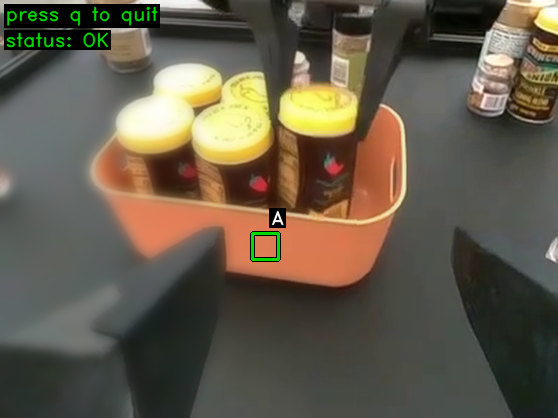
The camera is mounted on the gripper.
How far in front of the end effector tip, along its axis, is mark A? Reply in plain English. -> About 15.4 centimetres.
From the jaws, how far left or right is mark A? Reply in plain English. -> Maybe 2.9 centimetres to the left.
